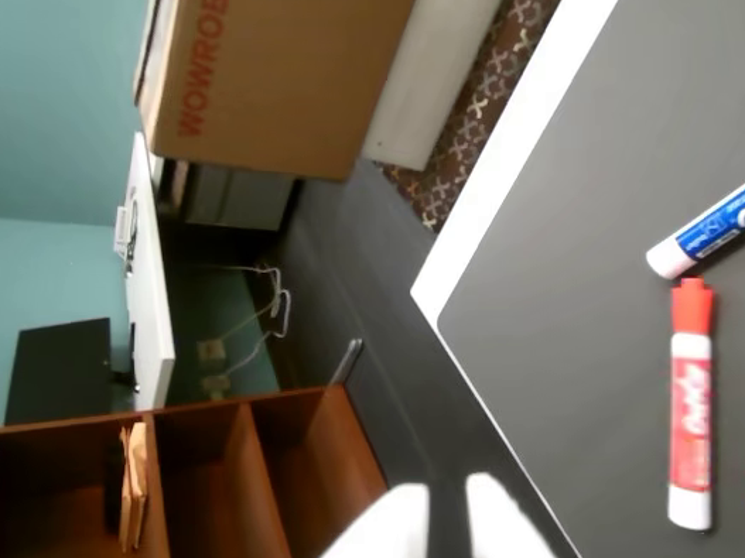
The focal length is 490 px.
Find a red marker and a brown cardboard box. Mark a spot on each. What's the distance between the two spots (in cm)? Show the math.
Red marker: pixel (691, 298), depth: about 25.6 cm
Brown cardboard box: pixel (280, 9), depth: about 52.1 cm
Offset across the image: about 40.6 cm
Depth offset = 52.1 - 25.6 = 26.5 cm
Distance = sqrt(offset across the image^2 + depth offset^2) = sqrt(40.6^2 + 26.5^2) = 48.5 cm
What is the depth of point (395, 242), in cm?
192.2
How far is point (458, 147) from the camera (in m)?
0.687
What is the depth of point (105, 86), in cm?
252.6
